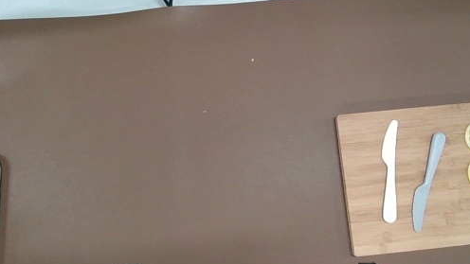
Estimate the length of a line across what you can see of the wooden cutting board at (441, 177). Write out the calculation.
Physical span ~ 23.4 cm
Opposite edges: (434, 107), (449, 246)
Apparent span = sqrt((449 - 434)**2 + (246 - 107)**2) = 140 px
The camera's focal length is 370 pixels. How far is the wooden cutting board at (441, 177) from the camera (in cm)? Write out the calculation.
Depth = focal length * physical span / apparent span = 370 * 23.4 / 140 = 61.8 cm
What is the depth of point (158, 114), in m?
0.641
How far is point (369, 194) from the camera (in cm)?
60.9
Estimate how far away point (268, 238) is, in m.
0.609
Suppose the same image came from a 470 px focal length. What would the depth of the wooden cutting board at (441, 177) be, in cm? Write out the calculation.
Depth = focal length * physical span / apparent span = 470 * 23.4 / 140 = 78.6 cm
